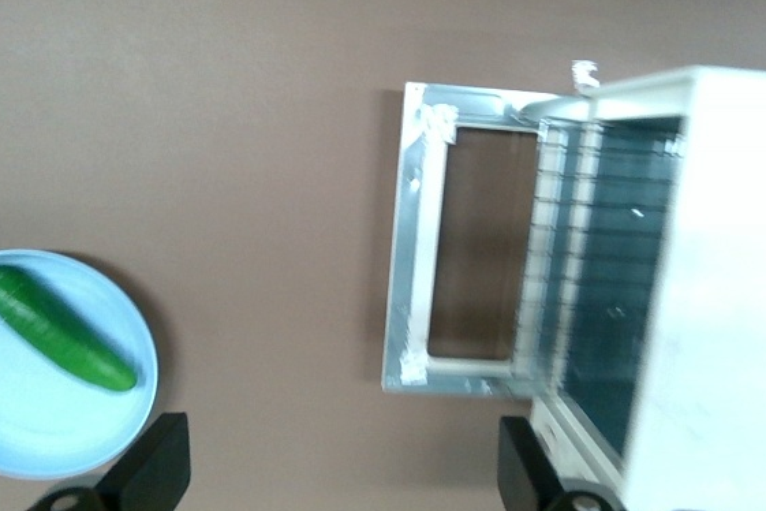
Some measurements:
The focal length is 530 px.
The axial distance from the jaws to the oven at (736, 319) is 18.5 cm.
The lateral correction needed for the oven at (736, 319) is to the right.
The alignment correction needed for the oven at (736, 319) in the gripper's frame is 23.7 cm to the right and 2.5 cm down.
